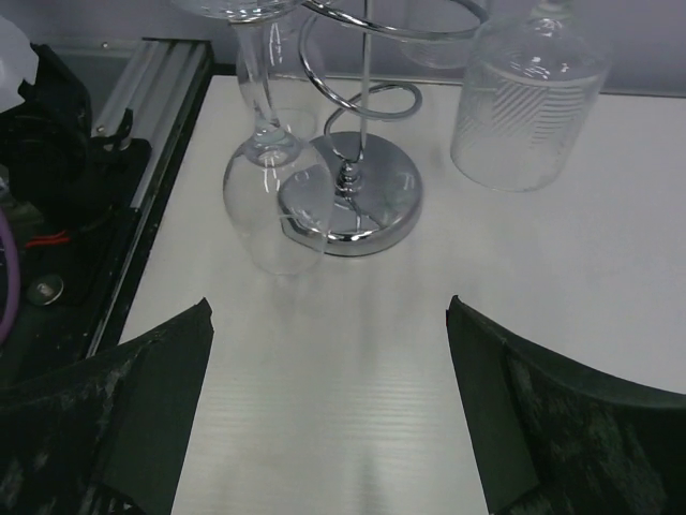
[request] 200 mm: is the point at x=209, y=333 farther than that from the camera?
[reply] no
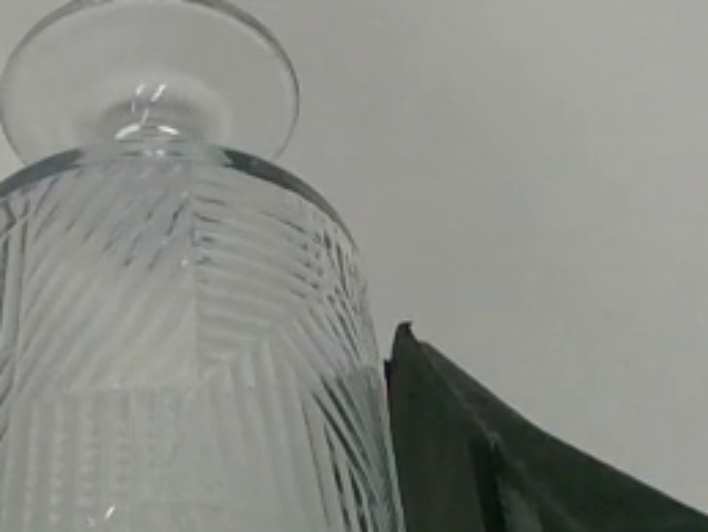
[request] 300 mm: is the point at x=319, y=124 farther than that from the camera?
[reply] yes
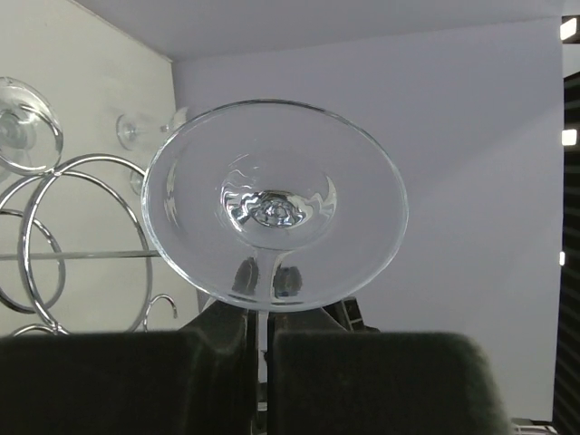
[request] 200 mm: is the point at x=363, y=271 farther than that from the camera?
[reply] no
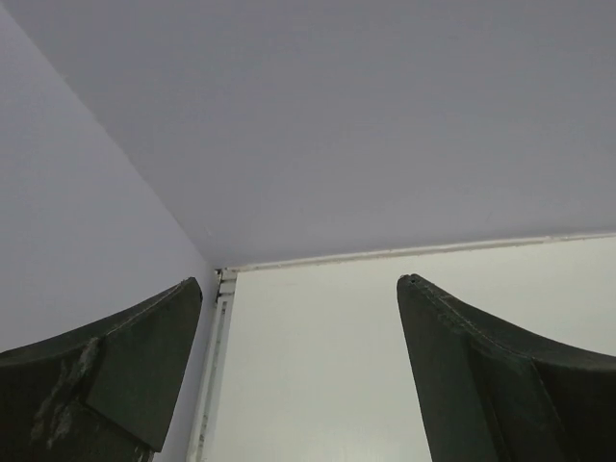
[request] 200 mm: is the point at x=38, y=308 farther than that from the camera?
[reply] yes
